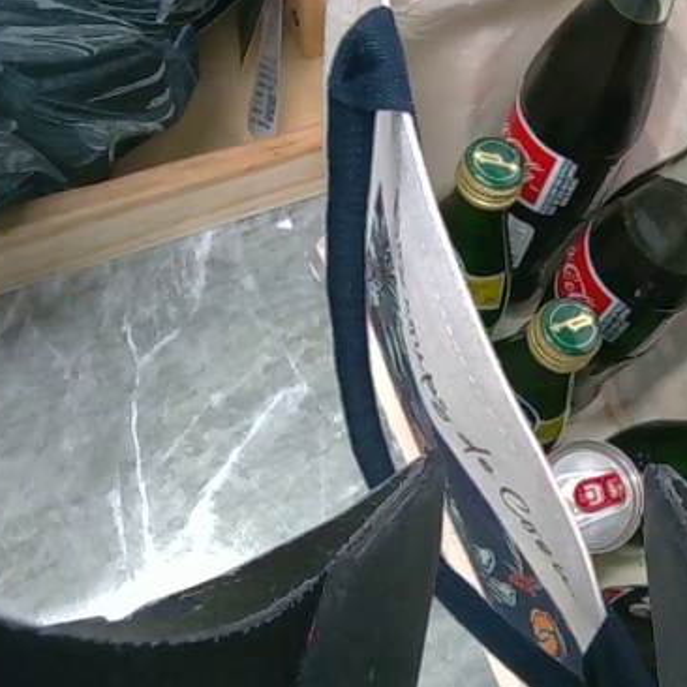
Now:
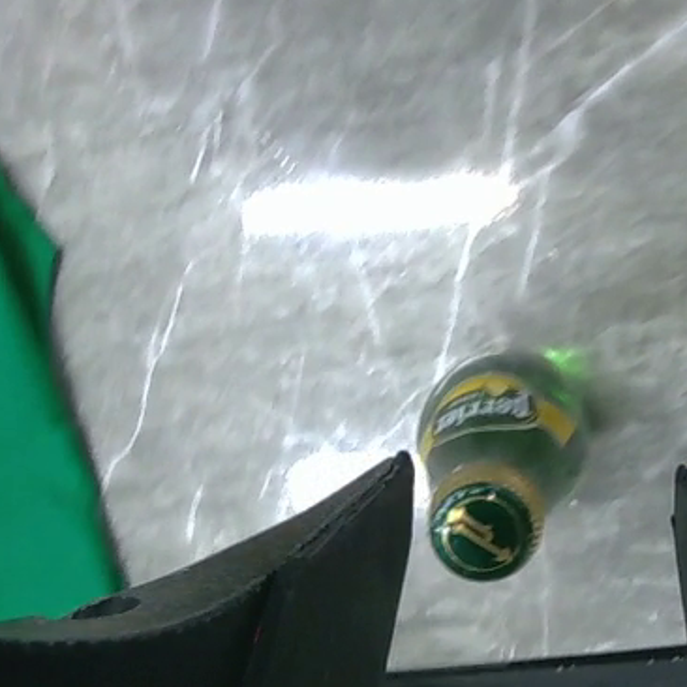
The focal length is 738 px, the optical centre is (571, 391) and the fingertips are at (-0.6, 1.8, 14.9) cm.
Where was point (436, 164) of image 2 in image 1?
[81, 594]
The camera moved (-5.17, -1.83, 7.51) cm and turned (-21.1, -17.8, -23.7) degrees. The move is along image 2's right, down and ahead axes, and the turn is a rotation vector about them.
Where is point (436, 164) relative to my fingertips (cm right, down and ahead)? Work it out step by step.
Same point in image 1: (81, 594)
Lens distortion: too large to triangulate
Estimated depth ≈ 34.6 cm
Right of the camera = (x − centre x) × depth ÷ focal length = (436 − 571) × 34.6 ÷ 738 = -6.3 cm
Down from the camera = (y − centre y) × depth ÷ focal length = (164 − 391) × 34.6 ÷ 738 = -10.6 cm
From the fingertips = (right, down, depth) − fingertips = (-6.3, -10.6, 34.6) − (-0.6, 1.8, 14.9) = (-5.7, -12.4, 19.7) cm
Would closing now pinch that exact spot? no
